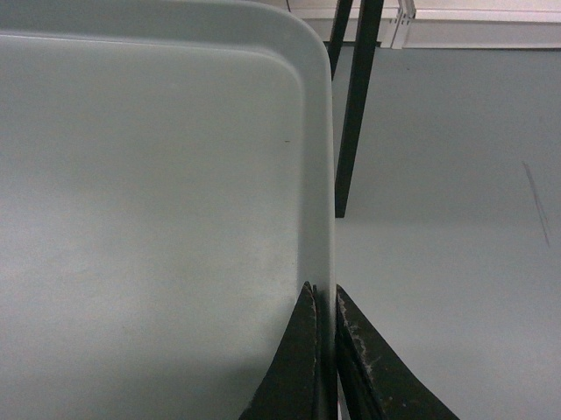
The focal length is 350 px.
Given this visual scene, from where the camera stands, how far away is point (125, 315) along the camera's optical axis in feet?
0.33

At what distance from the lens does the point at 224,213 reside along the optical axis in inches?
4.64

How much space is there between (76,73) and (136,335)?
0.11 metres

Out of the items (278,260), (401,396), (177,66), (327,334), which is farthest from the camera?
(177,66)

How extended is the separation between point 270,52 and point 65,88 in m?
0.09

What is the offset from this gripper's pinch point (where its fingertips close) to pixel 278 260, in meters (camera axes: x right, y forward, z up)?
(-0.012, 0.010, 0.009)

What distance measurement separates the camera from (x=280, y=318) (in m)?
0.10

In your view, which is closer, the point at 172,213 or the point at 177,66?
the point at 172,213

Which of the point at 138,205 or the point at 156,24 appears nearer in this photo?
the point at 138,205

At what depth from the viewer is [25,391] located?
0.297ft

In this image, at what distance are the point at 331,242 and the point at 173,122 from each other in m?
0.08

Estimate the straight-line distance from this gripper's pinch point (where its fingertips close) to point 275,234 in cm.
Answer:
2.6

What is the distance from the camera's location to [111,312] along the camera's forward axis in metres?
0.10

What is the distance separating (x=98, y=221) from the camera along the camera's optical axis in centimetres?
11.2

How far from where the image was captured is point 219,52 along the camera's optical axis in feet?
0.50

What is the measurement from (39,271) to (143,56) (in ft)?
0.32

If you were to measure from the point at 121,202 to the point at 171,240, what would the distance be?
0.073 feet

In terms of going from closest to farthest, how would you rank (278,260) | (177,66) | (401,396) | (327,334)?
(401,396) → (327,334) → (278,260) → (177,66)

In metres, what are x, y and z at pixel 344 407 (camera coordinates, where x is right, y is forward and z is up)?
(0.013, 0.080, -0.044)

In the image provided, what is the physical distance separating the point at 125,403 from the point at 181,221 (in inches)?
2.13

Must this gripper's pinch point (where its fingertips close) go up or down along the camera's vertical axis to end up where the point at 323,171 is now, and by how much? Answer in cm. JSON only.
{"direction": "up", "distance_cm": 3.7}

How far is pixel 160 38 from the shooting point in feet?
0.50

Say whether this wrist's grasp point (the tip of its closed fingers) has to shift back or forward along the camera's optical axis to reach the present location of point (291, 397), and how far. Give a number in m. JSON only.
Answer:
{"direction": "back", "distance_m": 0.040}

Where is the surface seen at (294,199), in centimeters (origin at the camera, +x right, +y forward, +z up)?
(0.2, 12.2, 0.6)

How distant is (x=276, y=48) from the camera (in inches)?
5.83

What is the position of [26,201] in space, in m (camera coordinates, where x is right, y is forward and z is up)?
(-0.085, 0.114, 0.005)
